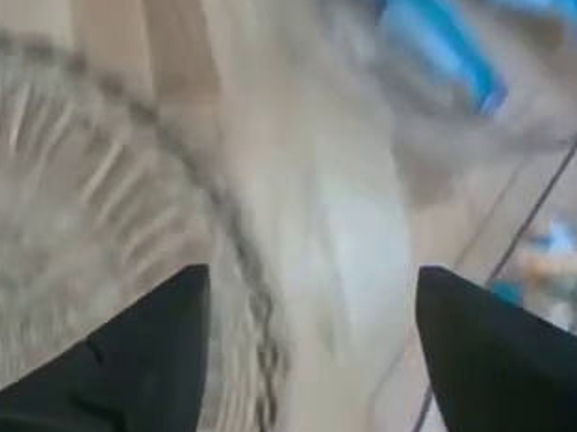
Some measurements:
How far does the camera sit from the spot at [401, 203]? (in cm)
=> ~35cm
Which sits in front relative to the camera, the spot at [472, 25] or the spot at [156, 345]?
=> the spot at [156, 345]
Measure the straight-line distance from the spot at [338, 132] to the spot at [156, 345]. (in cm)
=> ~29cm
